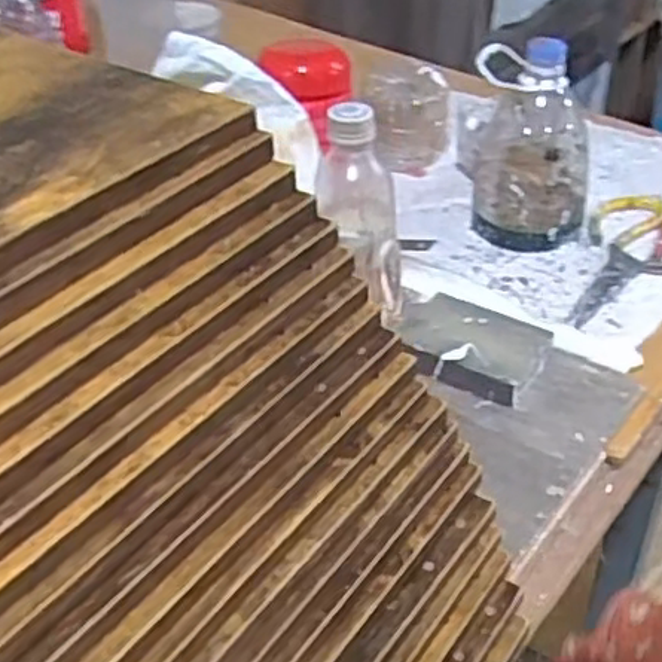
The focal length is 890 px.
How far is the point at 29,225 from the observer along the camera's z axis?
34.7 centimetres

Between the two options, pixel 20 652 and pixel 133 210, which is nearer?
pixel 20 652

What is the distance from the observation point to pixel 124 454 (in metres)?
0.350

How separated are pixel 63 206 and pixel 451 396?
33.2 cm

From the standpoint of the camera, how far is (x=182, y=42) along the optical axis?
0.735 metres

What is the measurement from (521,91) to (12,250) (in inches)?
19.44

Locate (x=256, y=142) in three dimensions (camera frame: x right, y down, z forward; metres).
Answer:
(-0.032, -0.086, 0.420)

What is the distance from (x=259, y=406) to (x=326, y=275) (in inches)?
2.97

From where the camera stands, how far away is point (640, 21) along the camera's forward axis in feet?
7.503

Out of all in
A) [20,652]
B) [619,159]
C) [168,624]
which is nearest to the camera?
[20,652]

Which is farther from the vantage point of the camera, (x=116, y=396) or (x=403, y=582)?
(x=403, y=582)

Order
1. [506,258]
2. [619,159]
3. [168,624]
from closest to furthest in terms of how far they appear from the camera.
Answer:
[168,624] → [506,258] → [619,159]

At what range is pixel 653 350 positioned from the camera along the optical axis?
2.167 ft

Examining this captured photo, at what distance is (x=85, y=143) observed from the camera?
15.63 inches

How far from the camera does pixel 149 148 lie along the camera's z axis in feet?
1.297

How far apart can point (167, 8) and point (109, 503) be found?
0.779 metres

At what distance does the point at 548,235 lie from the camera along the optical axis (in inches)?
30.08

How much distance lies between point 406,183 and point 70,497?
2.001 feet

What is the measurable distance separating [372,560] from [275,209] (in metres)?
0.169

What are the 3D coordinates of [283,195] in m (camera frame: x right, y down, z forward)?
(-0.021, -0.063, 0.425)

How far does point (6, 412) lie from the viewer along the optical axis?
0.326 meters

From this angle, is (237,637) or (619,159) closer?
(237,637)

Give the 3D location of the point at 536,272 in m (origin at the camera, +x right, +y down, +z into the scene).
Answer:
(0.176, -0.050, 0.745)
